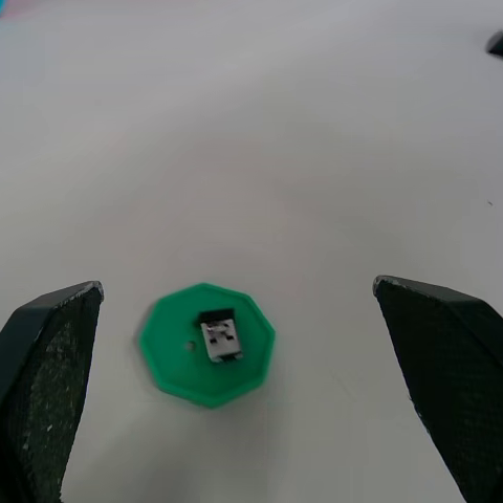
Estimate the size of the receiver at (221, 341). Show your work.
Physical size ≈ 2.0 cm
Endpoints: (215, 310), (225, 361)
Size in the image = sqrt((225 - 215)^2 + (361 - 310)^2) = 52 px
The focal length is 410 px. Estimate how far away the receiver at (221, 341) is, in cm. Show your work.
Depth = focal length * physical size / size in the image = 410 * 2.0 / 52 = 15.8 cm
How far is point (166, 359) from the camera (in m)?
0.15
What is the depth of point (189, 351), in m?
0.16
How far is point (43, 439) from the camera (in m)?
0.07
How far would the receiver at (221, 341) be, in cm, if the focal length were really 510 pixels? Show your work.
Depth = focal length * physical size / size in the image = 510 * 2.0 / 52 = 19.6 cm
